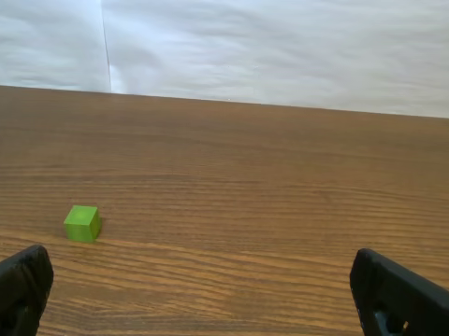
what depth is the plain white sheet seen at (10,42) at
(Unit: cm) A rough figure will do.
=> around 61 cm
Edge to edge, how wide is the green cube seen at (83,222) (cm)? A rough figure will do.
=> around 4 cm
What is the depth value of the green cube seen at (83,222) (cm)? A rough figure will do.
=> around 31 cm
